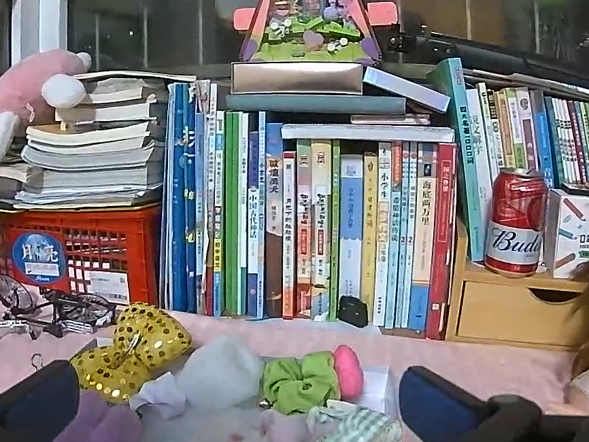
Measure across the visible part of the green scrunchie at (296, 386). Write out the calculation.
Physical span ≈ 6.1 cm
Edges: (263, 390), (337, 377)
Span in pixels = √((337 − 263)² + (390 − 377)²) = 75 px
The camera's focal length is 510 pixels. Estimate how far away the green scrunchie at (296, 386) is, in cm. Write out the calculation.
Depth = focal length × physical span ÷ span in pixels = 510 × 6.1 ÷ 75 = 41.5 cm
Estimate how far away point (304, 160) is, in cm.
60.4
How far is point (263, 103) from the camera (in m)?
0.593
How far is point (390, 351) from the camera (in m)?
0.545
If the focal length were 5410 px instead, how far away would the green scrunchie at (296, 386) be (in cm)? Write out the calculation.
Depth = focal length × physical span ÷ span in pixels = 5410 × 6.1 ÷ 75 = 440.0 cm
